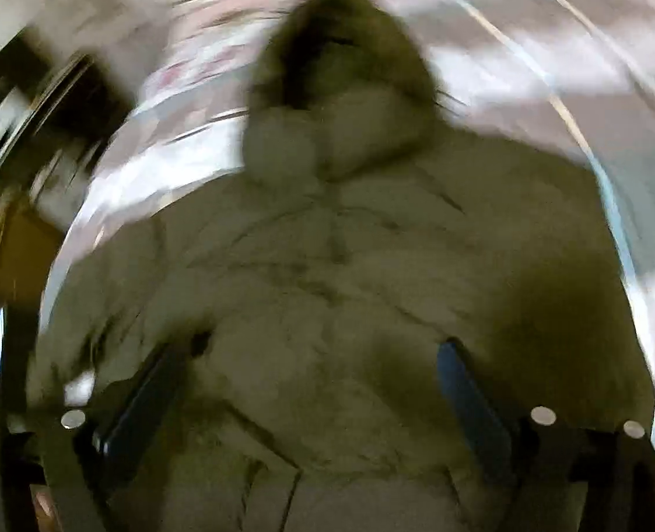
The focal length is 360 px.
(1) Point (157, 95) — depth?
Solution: 93.6 cm
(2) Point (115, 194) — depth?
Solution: 73.6 cm
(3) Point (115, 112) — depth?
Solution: 152.7 cm
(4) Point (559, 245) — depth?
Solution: 28.1 cm
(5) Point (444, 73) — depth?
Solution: 49.9 cm
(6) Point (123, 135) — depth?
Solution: 89.9 cm
